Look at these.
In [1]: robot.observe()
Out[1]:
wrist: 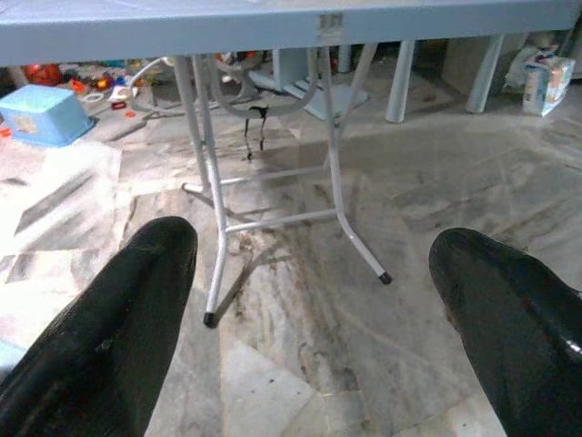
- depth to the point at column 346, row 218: 1.216 m
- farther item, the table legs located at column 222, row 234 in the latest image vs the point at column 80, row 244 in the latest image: the point at column 80, row 244 in the latest image
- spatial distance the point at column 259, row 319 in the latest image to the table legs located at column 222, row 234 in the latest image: 0.236 m
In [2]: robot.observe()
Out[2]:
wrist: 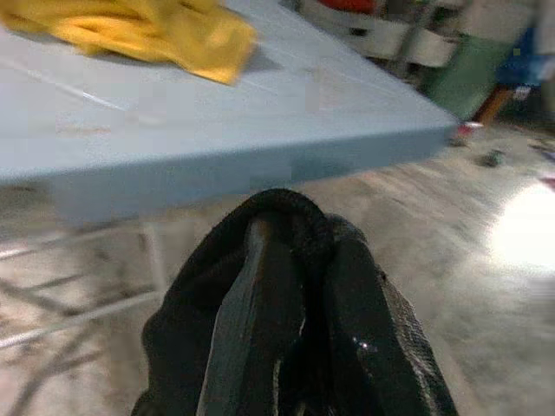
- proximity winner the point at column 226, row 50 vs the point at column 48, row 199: the point at column 48, row 199
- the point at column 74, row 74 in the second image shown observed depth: 0.268 m
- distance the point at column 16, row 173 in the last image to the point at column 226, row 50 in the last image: 0.196 m
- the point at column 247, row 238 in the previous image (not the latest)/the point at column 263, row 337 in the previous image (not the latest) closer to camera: the point at column 263, row 337 in the previous image (not the latest)
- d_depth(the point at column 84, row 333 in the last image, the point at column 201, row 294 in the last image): 0.732 m
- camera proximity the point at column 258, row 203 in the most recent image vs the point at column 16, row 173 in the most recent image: the point at column 258, row 203 in the most recent image
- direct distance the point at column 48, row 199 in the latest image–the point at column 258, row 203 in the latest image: 0.149 m
